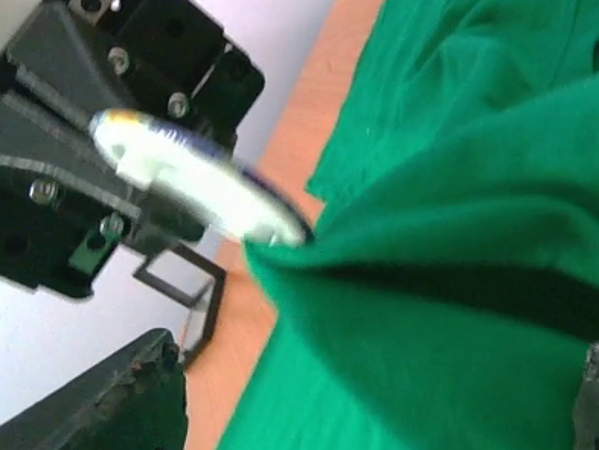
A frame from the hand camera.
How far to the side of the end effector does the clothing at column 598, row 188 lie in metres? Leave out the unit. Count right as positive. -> +0.041
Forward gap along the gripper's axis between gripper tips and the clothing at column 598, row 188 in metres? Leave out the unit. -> 0.029
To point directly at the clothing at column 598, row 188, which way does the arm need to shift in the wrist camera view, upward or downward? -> up
